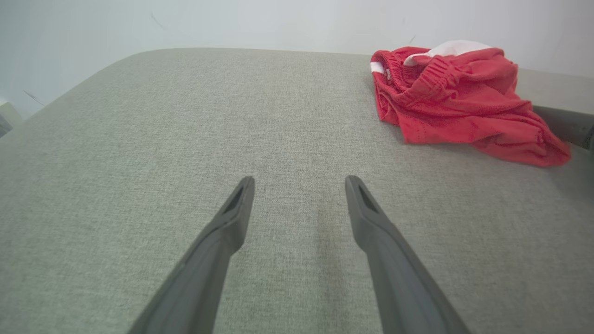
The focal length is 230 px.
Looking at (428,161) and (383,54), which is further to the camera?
(383,54)

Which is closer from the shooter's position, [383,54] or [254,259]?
[254,259]

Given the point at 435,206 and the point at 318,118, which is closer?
the point at 435,206

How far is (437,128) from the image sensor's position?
0.183 meters

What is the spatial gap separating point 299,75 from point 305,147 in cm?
13.8

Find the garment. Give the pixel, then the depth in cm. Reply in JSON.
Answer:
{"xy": [455, 102], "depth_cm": 17.2}

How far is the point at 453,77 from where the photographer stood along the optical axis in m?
0.171

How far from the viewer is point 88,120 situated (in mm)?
219

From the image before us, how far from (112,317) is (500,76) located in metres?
0.328

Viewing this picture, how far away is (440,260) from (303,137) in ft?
0.447

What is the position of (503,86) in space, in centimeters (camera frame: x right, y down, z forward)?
(18.1, -8.0, 18.8)

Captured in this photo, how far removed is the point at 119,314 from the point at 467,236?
0.708 feet

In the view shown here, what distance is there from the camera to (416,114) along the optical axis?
188mm

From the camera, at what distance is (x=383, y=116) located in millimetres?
212

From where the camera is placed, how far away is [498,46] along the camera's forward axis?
0.500 metres

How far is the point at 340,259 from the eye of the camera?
0.451 feet

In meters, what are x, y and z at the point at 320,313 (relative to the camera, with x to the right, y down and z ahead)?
(0.013, 0.074, 0.122)

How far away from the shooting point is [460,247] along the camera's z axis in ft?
0.467
